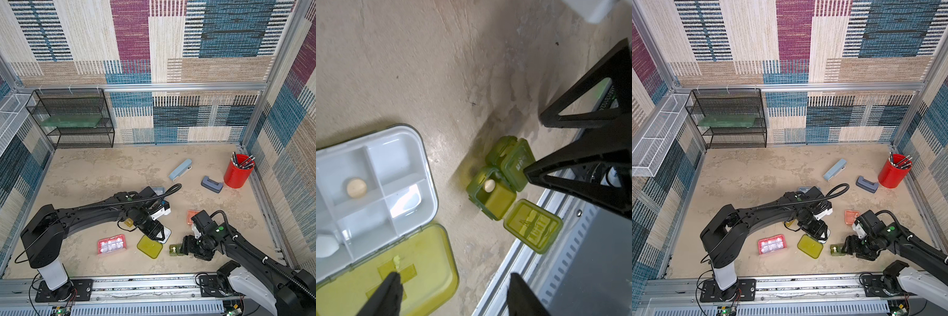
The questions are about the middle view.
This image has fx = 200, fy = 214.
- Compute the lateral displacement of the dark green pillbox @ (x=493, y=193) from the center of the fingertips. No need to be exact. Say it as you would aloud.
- Thirty-one millimetres right.
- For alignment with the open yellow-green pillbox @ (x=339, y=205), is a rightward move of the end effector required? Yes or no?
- No.
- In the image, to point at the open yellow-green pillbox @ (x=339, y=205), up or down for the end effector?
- Up.
